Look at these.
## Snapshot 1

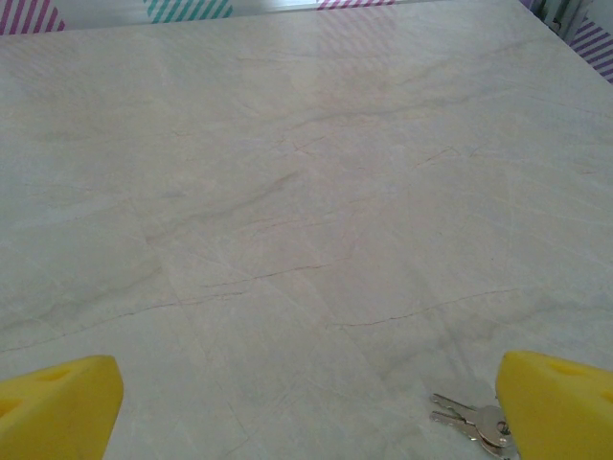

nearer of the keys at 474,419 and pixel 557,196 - the keys at 474,419
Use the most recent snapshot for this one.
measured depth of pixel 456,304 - 0.172 m
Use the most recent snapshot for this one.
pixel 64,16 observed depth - 0.382 m
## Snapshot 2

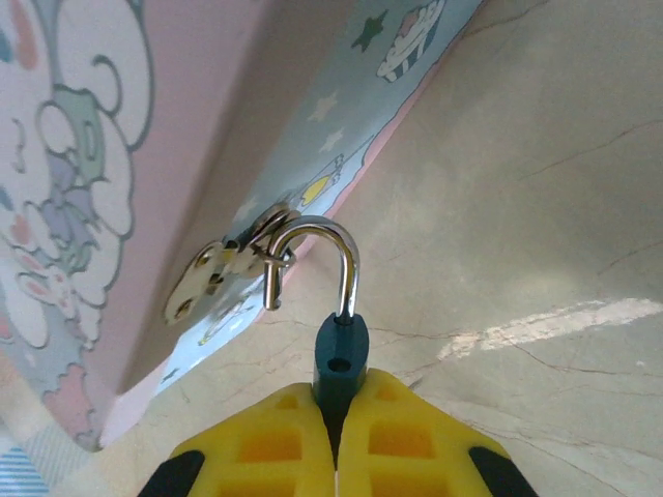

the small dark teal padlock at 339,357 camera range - 0.080 m
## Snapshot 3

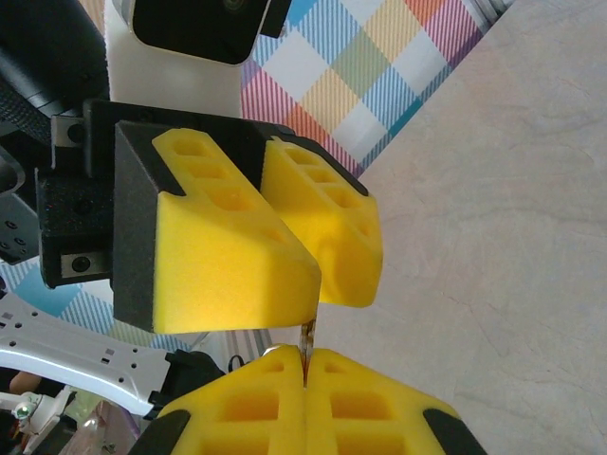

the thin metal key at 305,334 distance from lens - 0.086 m
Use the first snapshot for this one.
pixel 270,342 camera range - 0.165 m
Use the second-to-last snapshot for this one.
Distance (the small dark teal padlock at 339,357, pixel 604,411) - 0.082 m
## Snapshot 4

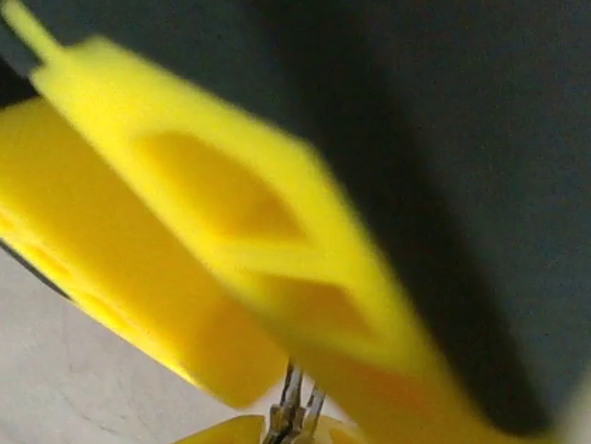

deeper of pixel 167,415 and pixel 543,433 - pixel 167,415
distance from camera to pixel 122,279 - 0.072 m
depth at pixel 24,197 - 0.062 m
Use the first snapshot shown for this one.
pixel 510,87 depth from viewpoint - 0.281 m
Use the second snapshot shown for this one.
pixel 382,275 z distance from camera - 0.132 m
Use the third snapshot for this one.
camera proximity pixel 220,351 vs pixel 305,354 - pixel 305,354
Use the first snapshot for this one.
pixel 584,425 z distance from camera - 0.066 m
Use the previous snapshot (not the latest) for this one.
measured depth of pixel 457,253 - 0.415 m
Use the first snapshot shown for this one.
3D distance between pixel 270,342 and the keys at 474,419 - 0.086 m
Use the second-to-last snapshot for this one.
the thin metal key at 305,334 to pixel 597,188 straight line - 0.376 m
